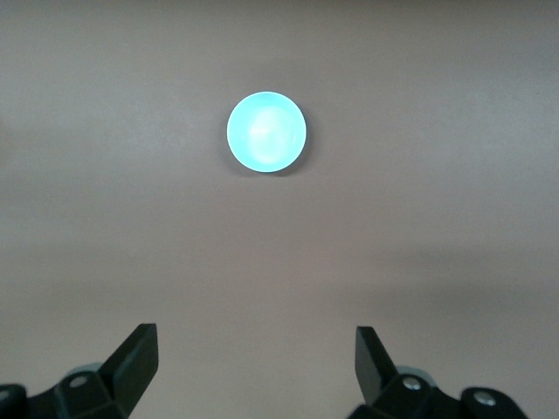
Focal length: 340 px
the camera and the spot at pixel [240, 112] more than 86 cm apart? (yes/no) Answer: No
Looking at this photo, would you say the spot at pixel [16, 395] is nearer to the camera than the spot at pixel [225, 360]? (yes/no) Answer: Yes
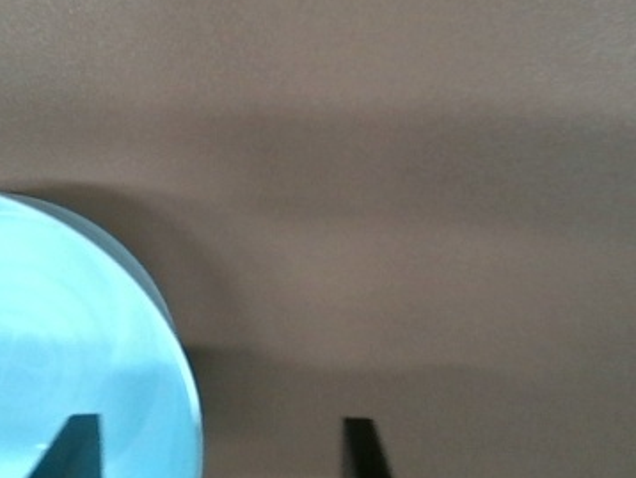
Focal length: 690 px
the camera and the spot at pixel [583, 205] more than 10 cm apart? (yes/no) Answer: Yes
Looking at this photo, would you say the spot at pixel [420, 356] is nearer to the camera than the spot at pixel [112, 82]? (yes/no) Answer: No
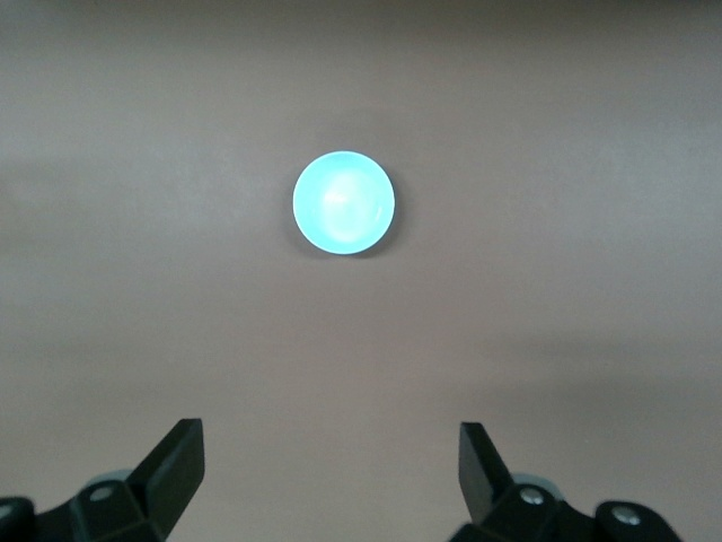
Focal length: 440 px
the camera and the spot at pixel [412, 207] more than 30 cm apart? (yes/no) Answer: Yes
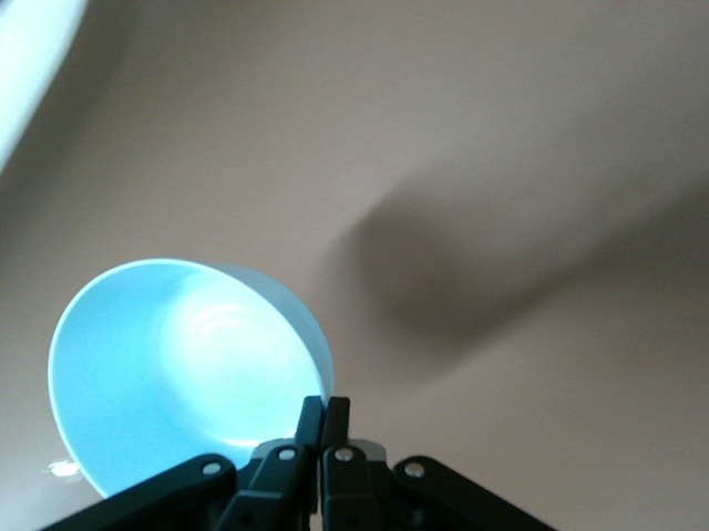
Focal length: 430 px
the camera and the spot at pixel [559, 210] more than 43 cm apart? (yes/no) Answer: No
